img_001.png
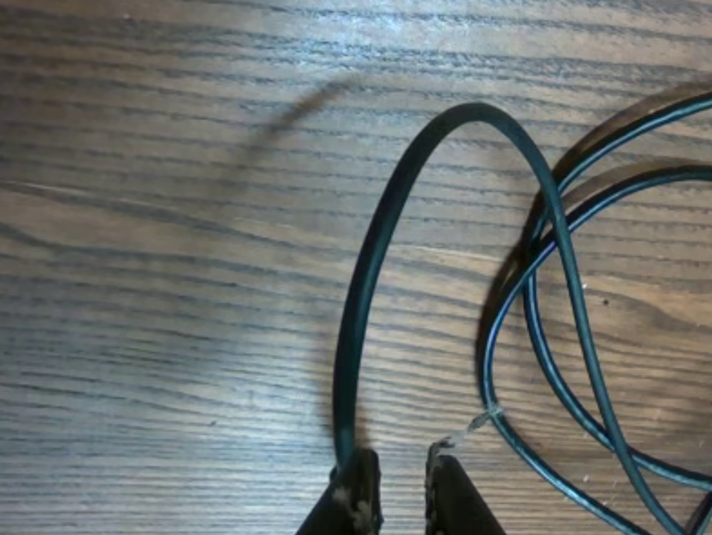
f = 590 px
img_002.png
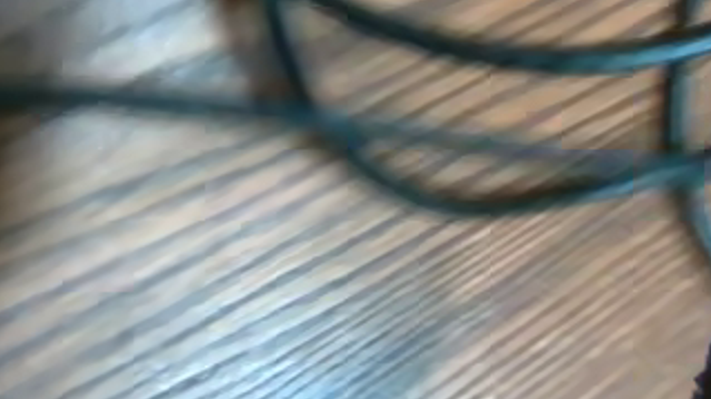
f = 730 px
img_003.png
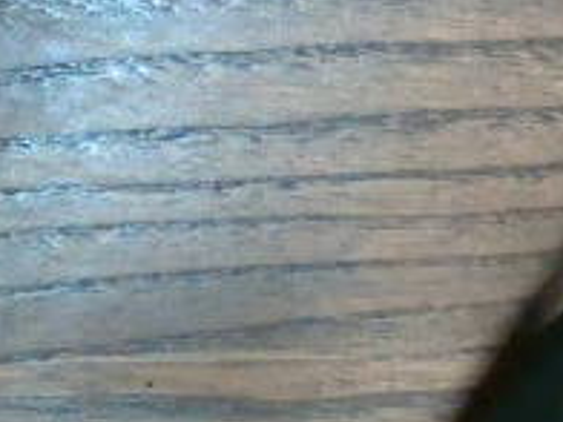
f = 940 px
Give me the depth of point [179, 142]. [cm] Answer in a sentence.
Point [179, 142] is at a depth of 10.4 centimeters.
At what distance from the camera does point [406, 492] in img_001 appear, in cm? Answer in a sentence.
The depth at point [406, 492] in img_001 is 21.2 centimeters.
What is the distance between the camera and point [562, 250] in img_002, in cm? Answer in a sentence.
The distance from the camera to point [562, 250] in img_002 is 16.0 centimeters.
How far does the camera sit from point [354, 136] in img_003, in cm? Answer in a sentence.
Relative to the camera, point [354, 136] in img_003 sits at a depth of 11.3 centimeters.
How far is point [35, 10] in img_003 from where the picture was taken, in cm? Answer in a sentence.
By my estimate, point [35, 10] in img_003 is 9.6 centimeters from the camera.
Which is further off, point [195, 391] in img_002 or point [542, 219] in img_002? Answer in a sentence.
Out of point [195, 391] in img_002 and point [542, 219] in img_002, the one further from the camera is point [542, 219] in img_002.
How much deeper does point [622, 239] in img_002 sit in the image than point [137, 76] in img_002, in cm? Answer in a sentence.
The depth of point [622, 239] in img_002 minus the depth of point [137, 76] in img_002 comes out to 6.0 centimeters.
